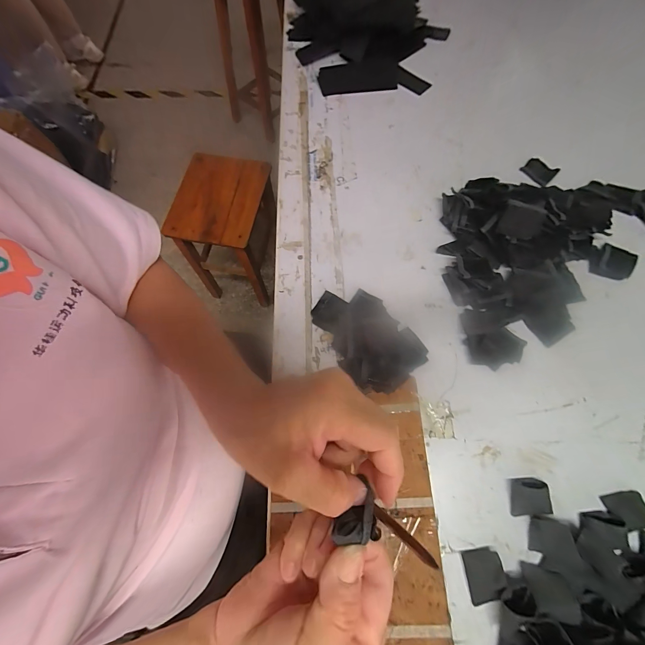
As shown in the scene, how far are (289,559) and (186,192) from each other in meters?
0.96

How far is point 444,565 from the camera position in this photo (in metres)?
0.32

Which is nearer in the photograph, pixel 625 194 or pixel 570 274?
pixel 570 274

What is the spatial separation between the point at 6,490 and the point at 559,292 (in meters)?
0.58

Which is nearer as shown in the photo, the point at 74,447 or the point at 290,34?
the point at 74,447

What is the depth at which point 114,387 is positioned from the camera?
19.6cm

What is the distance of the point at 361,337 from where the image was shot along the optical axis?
1.293ft

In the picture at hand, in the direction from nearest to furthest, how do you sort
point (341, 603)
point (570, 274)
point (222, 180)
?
point (341, 603), point (570, 274), point (222, 180)

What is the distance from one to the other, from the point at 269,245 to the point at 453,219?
1000mm

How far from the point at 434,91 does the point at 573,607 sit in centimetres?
80.1

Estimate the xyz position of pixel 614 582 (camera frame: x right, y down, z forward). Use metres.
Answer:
(0.292, 0.260, 0.297)

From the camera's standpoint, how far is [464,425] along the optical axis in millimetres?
365

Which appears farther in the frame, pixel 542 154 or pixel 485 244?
pixel 542 154

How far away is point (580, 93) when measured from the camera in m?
0.57

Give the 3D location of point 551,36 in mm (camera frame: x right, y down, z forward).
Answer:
(492, -616, 639)

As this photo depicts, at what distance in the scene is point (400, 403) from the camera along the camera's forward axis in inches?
14.18

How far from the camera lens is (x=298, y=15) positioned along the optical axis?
69.3 cm

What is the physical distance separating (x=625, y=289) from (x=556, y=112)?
14.76 inches

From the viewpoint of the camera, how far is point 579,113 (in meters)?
0.56

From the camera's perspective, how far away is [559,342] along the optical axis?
404mm

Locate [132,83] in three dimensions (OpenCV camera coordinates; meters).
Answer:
(-1.230, -1.545, 1.920)

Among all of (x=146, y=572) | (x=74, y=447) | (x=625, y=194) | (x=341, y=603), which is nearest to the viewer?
(x=341, y=603)

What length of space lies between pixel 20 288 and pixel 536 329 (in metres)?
0.51
